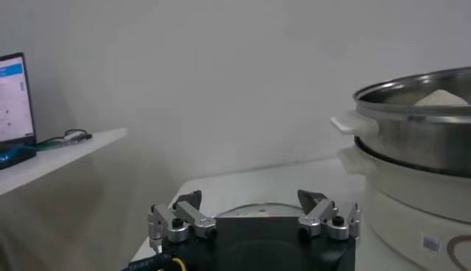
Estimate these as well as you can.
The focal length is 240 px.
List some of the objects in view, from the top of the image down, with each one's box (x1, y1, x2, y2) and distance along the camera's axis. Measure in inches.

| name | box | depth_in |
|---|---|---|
| laptop | [0, 52, 36, 152] | 26.2 |
| metal steamer pot | [331, 67, 471, 177] | 11.4 |
| white electric cooker | [331, 67, 471, 270] | 10.5 |
| blue computer mouse | [0, 145, 36, 169] | 17.5 |

